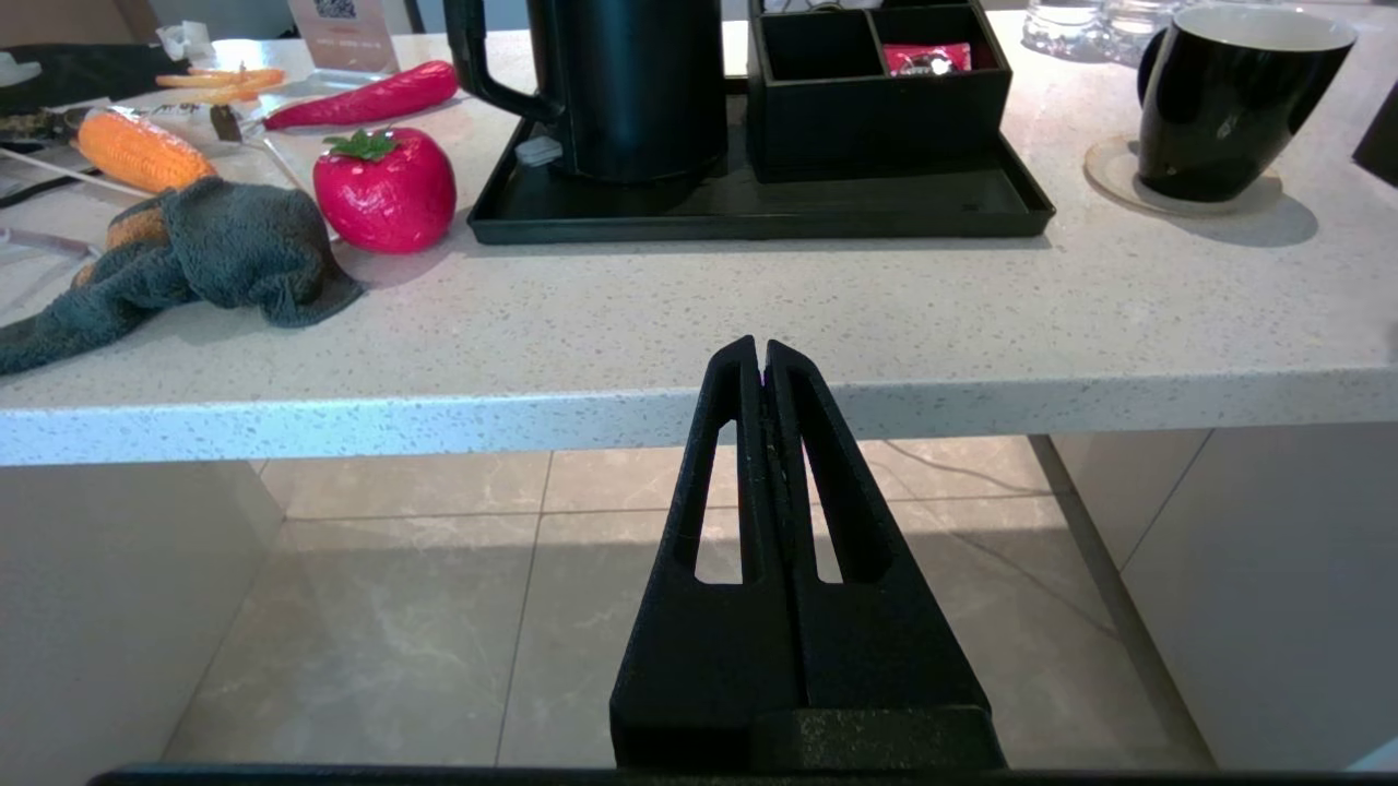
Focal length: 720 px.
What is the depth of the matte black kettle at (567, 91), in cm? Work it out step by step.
True size: about 17.4 cm
Endpoints: (469, 91), (723, 91)
Size in pixels = 723 - 469 = 254 px
Distance from the camera = focal length * true size / size in pixels = 720 * 17.4 / 254 = 49.3 cm
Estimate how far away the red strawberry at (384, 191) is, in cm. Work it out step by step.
True size: about 7.0 cm
Endpoints: (384, 131), (384, 252)
Size in pixels = 252 - 131 = 121 px
Distance from the camera = focal length * true size / size in pixels = 720 * 7.0 / 121 = 41.7 cm
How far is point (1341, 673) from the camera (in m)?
0.763
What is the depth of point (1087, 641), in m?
1.195
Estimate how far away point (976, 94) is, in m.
0.481
